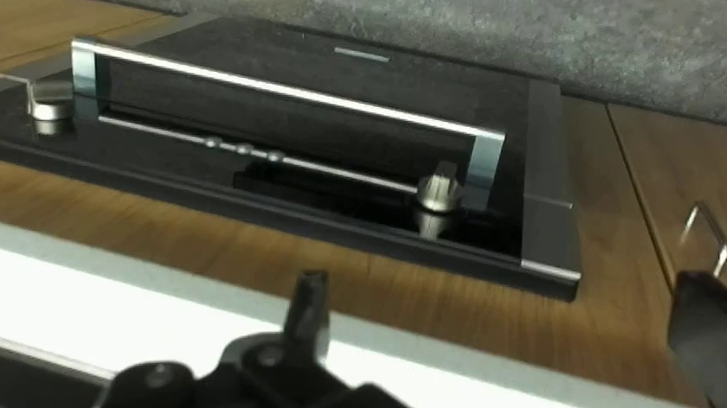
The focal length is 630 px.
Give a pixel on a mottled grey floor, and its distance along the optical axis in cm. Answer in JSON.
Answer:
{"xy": [684, 12], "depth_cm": 102.1}

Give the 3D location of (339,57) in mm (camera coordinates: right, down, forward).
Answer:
(-35, -219, 950)

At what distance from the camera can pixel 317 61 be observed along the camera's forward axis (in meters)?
0.892

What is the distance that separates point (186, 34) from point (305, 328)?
2.732 feet

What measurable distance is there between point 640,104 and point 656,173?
38.4 cm

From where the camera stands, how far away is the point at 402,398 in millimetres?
364

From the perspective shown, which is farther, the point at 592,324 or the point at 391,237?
the point at 391,237

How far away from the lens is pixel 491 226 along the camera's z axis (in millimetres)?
519

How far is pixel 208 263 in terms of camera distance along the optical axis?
1.471 ft

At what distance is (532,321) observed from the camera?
1.450 feet

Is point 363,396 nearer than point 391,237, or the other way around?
point 363,396

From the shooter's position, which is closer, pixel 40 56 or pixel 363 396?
pixel 363 396

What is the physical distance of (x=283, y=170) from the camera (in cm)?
56.7

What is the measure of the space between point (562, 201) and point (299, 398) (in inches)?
20.06

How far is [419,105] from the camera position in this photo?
0.780m

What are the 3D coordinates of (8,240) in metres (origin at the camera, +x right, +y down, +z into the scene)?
(-0.225, 0.023, 0.407)

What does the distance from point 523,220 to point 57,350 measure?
0.363m

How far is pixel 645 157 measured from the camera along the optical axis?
806 millimetres
